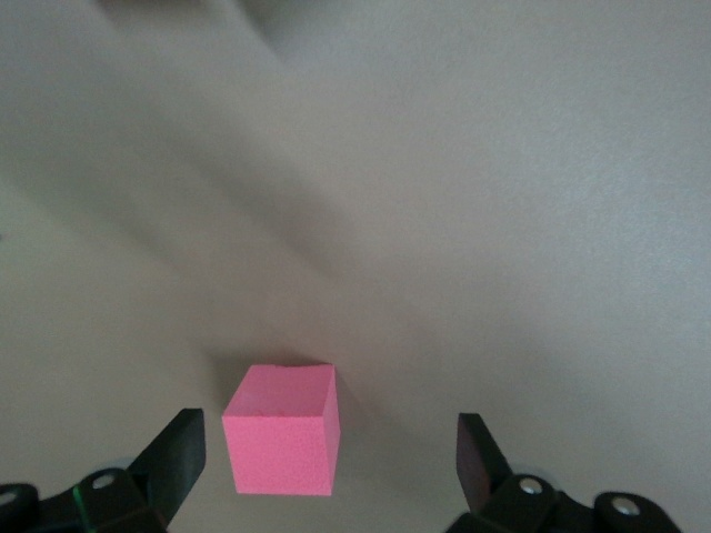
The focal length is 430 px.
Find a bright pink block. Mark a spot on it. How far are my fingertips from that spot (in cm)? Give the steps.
Where the fingertips would meet: at (332, 434), depth ≈ 16.4 cm
Bright pink block: at (280, 419), depth ≈ 24.5 cm
Forward = object depth - fingertip depth = 24.5 - 16.4 = 8.1 cm
Right of the fingertips ≈ -3.5 cm
Down from the fingertips ≈ 2.2 cm
Straight-line distance = √(forward² + right² + down²) = √(8.1² + (-3.5)² + 2.2²) = 9.1 cm
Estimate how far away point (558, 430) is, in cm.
30.6
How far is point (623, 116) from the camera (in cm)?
23.1
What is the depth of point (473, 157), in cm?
24.4
